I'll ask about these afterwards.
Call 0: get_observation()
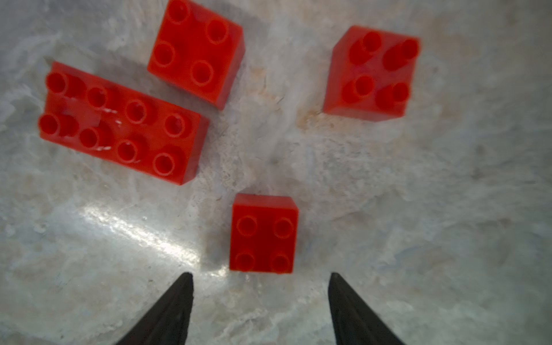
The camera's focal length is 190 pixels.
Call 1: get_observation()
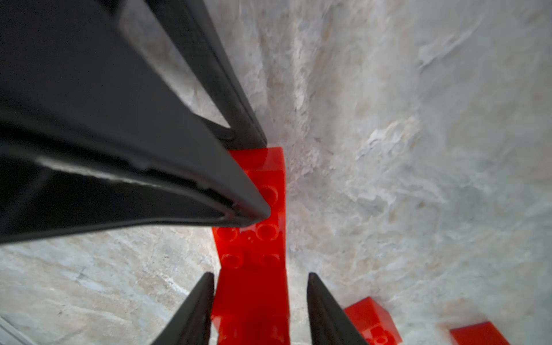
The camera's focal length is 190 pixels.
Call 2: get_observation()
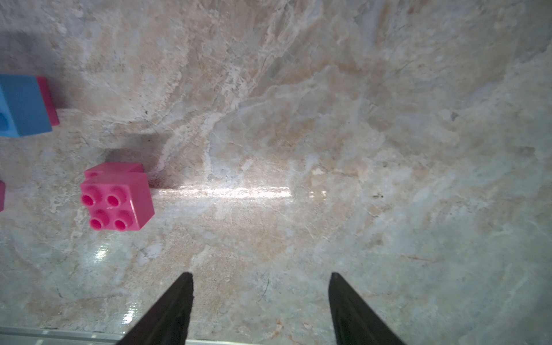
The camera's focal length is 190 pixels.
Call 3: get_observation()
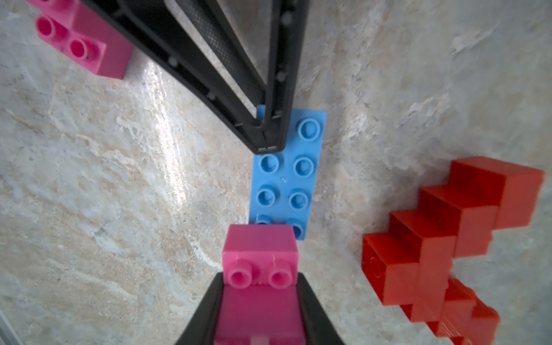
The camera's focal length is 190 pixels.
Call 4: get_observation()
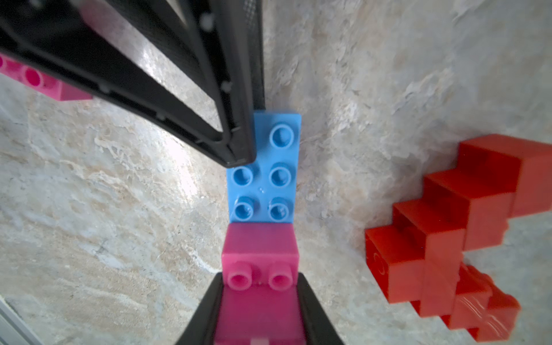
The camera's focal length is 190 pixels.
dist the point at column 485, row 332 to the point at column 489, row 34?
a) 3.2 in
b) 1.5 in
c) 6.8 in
c

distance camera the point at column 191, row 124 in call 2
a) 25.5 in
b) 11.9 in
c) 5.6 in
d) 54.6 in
c

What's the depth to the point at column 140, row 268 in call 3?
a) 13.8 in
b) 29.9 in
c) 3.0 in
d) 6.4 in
d

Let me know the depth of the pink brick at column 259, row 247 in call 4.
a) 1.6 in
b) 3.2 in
b

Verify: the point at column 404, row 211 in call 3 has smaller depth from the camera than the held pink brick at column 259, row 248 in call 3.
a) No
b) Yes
a

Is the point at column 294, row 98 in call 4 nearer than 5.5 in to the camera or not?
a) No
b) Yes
b

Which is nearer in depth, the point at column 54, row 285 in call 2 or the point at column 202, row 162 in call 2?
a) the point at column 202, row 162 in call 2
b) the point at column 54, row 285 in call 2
a

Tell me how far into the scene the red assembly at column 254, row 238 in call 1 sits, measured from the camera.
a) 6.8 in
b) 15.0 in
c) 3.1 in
c

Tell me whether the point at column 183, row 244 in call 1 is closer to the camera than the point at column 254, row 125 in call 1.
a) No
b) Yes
a

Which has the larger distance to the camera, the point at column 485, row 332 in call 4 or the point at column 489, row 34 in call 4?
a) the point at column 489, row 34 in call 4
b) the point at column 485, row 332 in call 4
b

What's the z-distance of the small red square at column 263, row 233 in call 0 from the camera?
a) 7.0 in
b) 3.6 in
b

